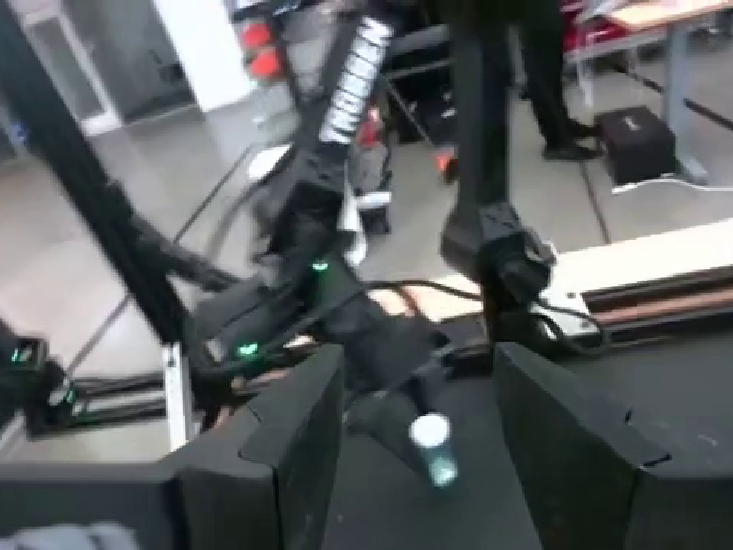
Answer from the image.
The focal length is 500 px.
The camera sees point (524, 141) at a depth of 328 cm.
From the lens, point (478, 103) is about 42 cm away.
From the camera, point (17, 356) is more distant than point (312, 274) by 19 cm.
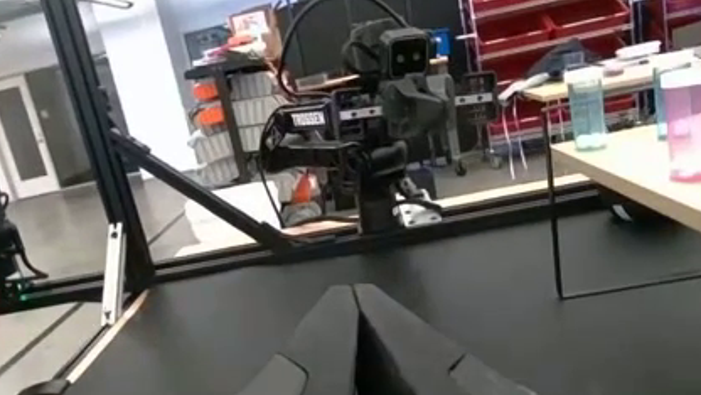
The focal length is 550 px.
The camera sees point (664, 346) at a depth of 43 cm.
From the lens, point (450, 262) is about 67 cm away.
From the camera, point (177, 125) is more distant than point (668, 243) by 448 cm.
